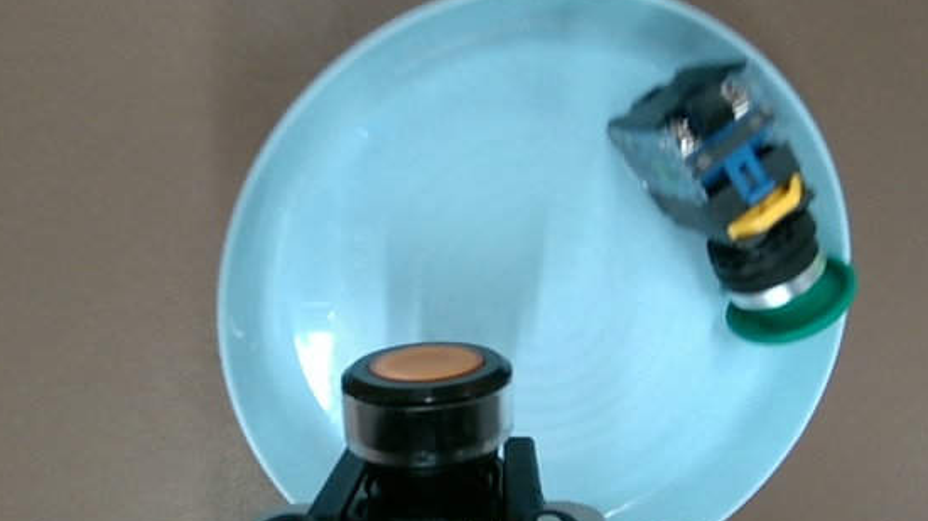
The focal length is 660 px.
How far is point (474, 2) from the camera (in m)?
0.165
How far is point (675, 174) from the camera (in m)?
0.172
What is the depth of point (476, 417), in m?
0.130
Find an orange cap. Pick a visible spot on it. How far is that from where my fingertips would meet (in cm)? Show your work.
Where the fingertips would meet: pixel (440, 475), depth ≈ 16.4 cm
Orange cap: pixel (427, 366), depth ≈ 14.5 cm
Forward = object depth − fingertip depth = 14.5 − 16.4 = -1.9 cm
Right of the fingertips ≈ -0.1 cm
Down from the fingertips ≈ -3.2 cm
Total distance = √(forward² + right² + down²) = √((-1.9)² + (-0.1)² + (-3.2)²) = 3.7 cm
